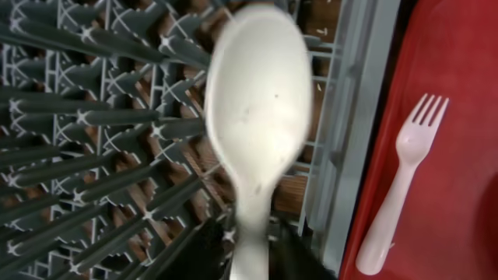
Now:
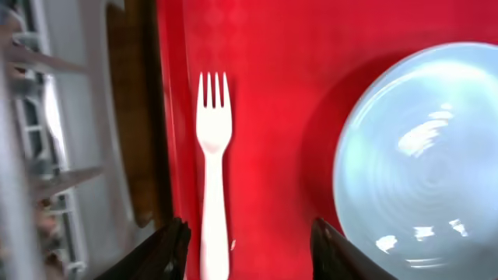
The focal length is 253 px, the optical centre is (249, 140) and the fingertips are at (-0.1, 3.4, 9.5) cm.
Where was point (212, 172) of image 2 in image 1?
[402, 182]
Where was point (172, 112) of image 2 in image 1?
[388, 121]
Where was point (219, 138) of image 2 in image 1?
[418, 152]
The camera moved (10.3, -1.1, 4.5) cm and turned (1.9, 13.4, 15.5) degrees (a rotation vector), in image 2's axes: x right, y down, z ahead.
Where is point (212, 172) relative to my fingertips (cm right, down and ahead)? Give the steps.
Match in image 1: (402, 182)
Lens distortion: small
Without the rotation = (402, 182) rotated by (-1.9, -13.4, -15.5) degrees = (337, 155)
Shift in x = 337 - 212 = 125 px
Pixels from centre = 337 - 249 = 88 px
Depth = (focal length * move right - pixels from centre * move ahead) / shift = (253 * 10.3 - 88 * 4.5) / 125 = (2605.9 - 396) / 125 = 2209.9 / 125 = 17.7 cm
Right of the camera = (x - centre x) * depth / focal length = (212 - 249) * 17.7 / 253 = -2.6 cm
Down from the camera = (y - centre y) * depth / focal length = (172 - 140) * 17.7 / 253 = 2.2 cm
Offset = (right, down, depth) - fingertips = (-2.6, 2.2, 17.7) - (-0.1, 3.4, 9.5) = (-2.5, -1.2, 8.2) cm
Between the fingers? no
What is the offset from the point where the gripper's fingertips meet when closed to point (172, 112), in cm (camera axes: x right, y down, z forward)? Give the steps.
Match in image 1: (388, 121)
Lens distortion: small
Without the rotation = (388, 121) rotated by (-1.9, -13.4, -15.5) degrees = (311, 105)
Shift in x = 311 - 172 = 139 px
Pixels from centre = 311 - 249 = 62 px
Depth = (focal length * move right - pixels from centre * move ahead) / shift = (253 * 10.3 - 62 * 4.5) / 139 = (2605.9 - 279) / 139 = 2326.9 / 139 = 16.7 cm
Right of the camera = (x - centre x) * depth / focal length = (172 - 249) * 16.7 / 253 = -5.1 cm
Down from the camera = (y - centre y) * depth / focal length = (112 - 140) * 16.7 / 253 = -1.8 cm
Offset = (right, down, depth) - fingertips = (-5.1, -1.8, 16.7) - (-0.1, 3.4, 9.5) = (-5.0, -5.2, 7.2) cm
Between the fingers? no
